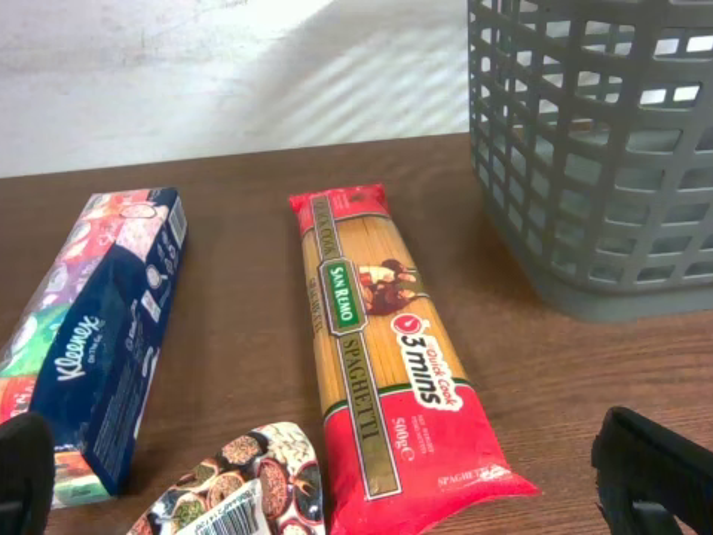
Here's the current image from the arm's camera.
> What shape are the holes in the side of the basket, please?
Roughly rectangular, with rounded corners
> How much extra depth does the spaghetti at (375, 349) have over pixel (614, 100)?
4.4 centimeters.
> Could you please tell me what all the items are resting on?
A brown wooden surface
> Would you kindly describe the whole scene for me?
Several household items sit on a brown wooden surface in front of a pale wall, including a blue Kleenex pack on the left, a red San Remo spaghetti packet in the middle and a grey plastic basket on the right. A packet with a food pattern and a barcode is partly visible at the bottom. Dark gripper fingers show at the lower left and right edges.
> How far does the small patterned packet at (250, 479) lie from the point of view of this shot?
18.0 centimeters.
